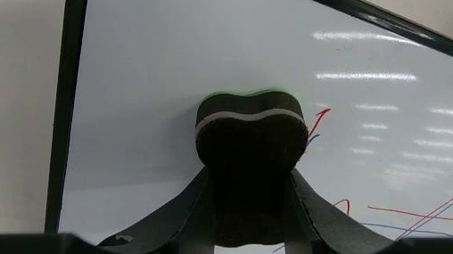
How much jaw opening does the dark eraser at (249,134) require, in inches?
1.5

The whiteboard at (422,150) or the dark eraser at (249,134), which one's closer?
dark eraser

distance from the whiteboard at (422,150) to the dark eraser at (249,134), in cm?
9.3

